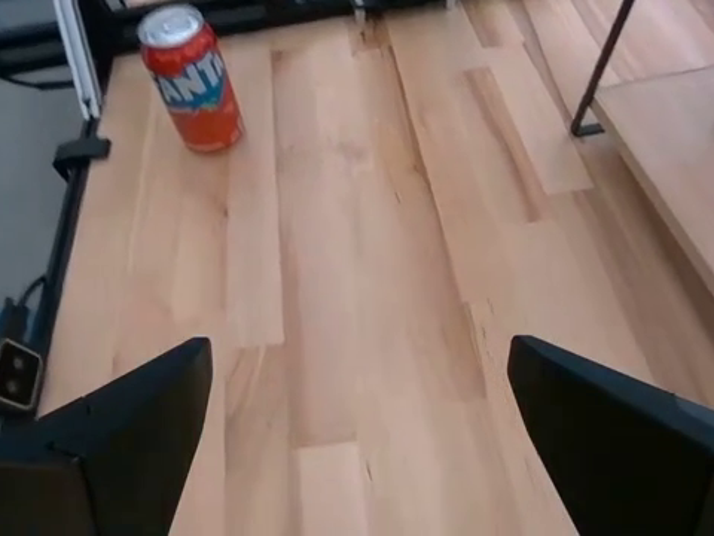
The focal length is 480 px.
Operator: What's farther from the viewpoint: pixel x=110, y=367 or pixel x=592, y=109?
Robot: pixel x=592, y=109
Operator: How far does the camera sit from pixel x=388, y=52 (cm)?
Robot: 54.3
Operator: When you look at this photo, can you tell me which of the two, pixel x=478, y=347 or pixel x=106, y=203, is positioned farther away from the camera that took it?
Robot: pixel x=106, y=203
